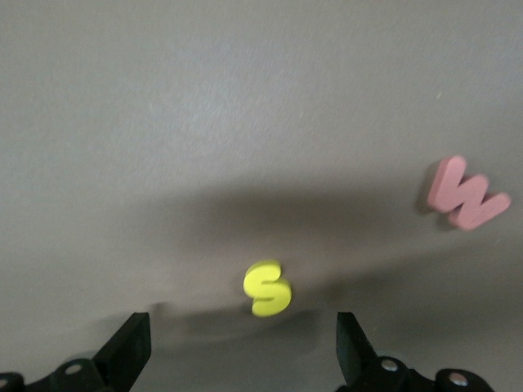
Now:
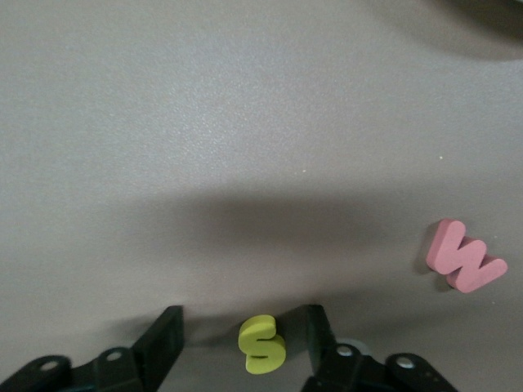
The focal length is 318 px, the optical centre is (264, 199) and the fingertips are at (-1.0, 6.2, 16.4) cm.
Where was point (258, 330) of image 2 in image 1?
[263, 272]
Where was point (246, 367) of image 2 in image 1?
[252, 311]
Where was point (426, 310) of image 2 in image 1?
[430, 251]
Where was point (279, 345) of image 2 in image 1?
[284, 287]
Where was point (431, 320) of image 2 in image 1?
[435, 261]
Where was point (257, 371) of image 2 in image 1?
[263, 313]
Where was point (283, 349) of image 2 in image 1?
[288, 292]
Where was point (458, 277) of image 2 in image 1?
[460, 214]
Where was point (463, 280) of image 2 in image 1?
[465, 217]
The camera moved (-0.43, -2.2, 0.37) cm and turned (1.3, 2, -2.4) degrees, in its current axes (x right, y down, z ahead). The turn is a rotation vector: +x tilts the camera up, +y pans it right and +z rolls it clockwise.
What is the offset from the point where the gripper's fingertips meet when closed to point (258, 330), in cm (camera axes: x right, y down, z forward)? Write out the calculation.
Same point in image 1: (263, 272)
Lens distortion: small
Without the rotation = (263, 272) rotated by (-1.3, -2, 2.4) degrees = (249, 279)
Disparity in y = 279 - 330 = -51 px
Pixels from centre = 279 - 199 = 80 px
Depth = (focal length * move down - pixels from centre * move ahead) / disparity = (318 * (-2.2) - 80 * 0.37) / (-51) = (-699.6 - 29.6) / (-51) = -729.2 / (-51) = 14.3 cm
Right of the camera = (x - centre x) * depth / focal length = (258 - 264) * 14.3 / 318 = -0.3 cm
Down from the camera = (y - centre y) * depth / focal length = (330 - 199) * 14.3 / 318 = 5.9 cm
From the fingertips = (right, down, depth) - fingertips = (-0.3, 5.9, 14.3) - (-1.0, 6.2, 16.4) = (0.7, -0.3, -2.1) cm
Is that point where the fingertips would close? yes
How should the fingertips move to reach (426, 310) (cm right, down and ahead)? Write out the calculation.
Same point in image 1: (430, 251)
Lens distortion: small
Without the rotation = (430, 251) rotated by (-1.3, -2, 2.4) degrees = (414, 264)
Disparity in y = 264 - 310 = -46 px
Pixels from centre = 264 - 199 = 65 px
Depth = (focal length * move down - pixels from centre * move ahead) / disparity = (318 * (-2.2) - 65 * 0.37) / (-46) = (-699.6 - 24.05) / (-46) = -723.65 / (-46) = 15.7 cm
Right of the camera ≈ 8.1 cm
Down from the camera ≈ 5.6 cm
From the fingertips = (right, down, depth) - fingertips = (8.1, 5.6, 15.7) - (-1.0, 6.2, 16.4) = (9.1, -0.6, -0.7) cm
Is that point where the fingertips would close? no
